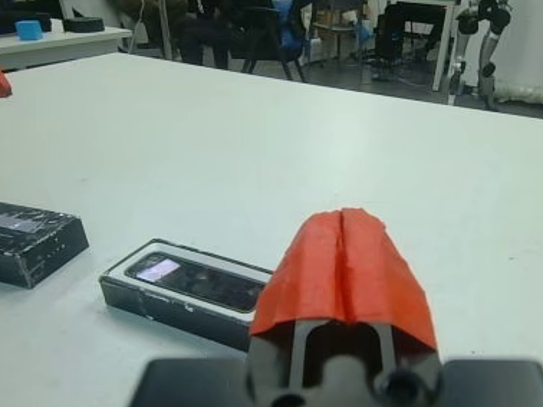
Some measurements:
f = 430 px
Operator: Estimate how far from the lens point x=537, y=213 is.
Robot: The camera is 36.2 cm from point x=537, y=213.
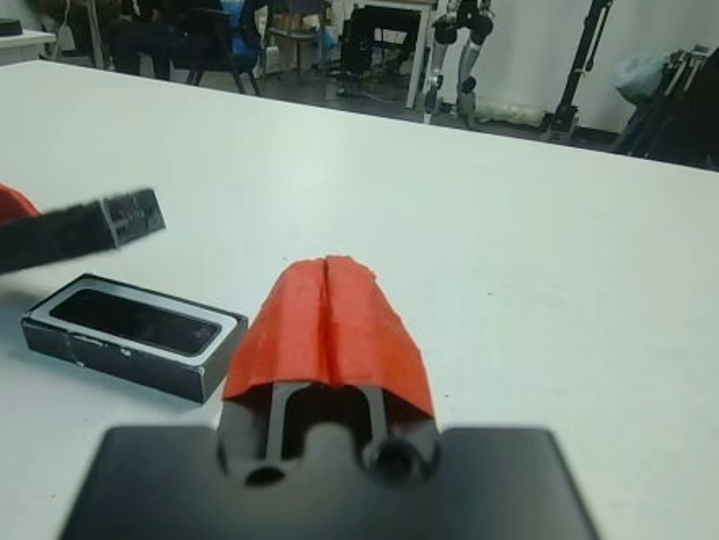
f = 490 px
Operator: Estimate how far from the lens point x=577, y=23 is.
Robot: The camera is 303.5 cm from point x=577, y=23.
